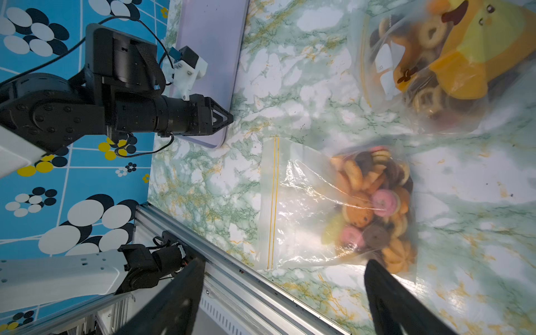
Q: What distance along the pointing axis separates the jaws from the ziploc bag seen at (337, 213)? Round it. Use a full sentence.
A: In the gripper's forward direction, the gap from the tips to the ziploc bag seen at (337, 213) measures 17 centimeters.
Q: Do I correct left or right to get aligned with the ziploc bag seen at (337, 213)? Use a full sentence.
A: To line up with the ziploc bag seen at (337, 213), the gripper must shift right.
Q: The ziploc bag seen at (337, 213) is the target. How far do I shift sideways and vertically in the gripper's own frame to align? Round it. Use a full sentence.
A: Aligning the claw with the ziploc bag seen at (337, 213) in the gripper frame takes 9 centimeters right and 11 centimeters down.
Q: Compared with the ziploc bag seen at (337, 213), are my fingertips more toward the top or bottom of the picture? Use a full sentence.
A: The fingertips are closer to the bottom edge than the ziploc bag seen at (337, 213).
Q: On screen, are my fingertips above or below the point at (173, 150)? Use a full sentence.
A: The fingertips appear below the point at (173, 150) in the frame.
